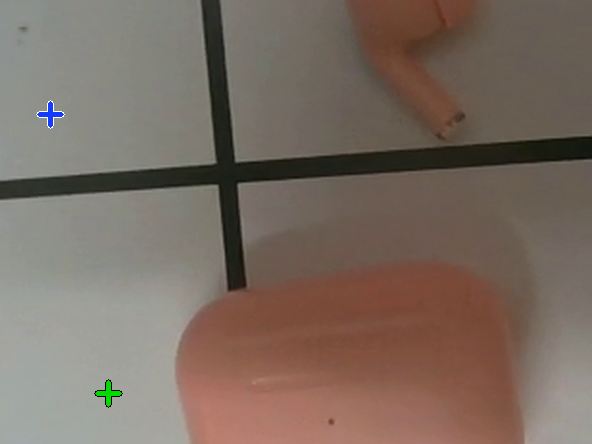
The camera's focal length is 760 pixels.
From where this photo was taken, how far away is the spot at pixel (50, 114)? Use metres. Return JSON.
{"estimate_m": 0.158}
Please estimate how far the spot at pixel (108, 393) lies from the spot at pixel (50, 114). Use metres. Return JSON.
{"estimate_m": 0.058}
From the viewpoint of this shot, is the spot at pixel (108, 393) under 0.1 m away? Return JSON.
{"estimate": false}
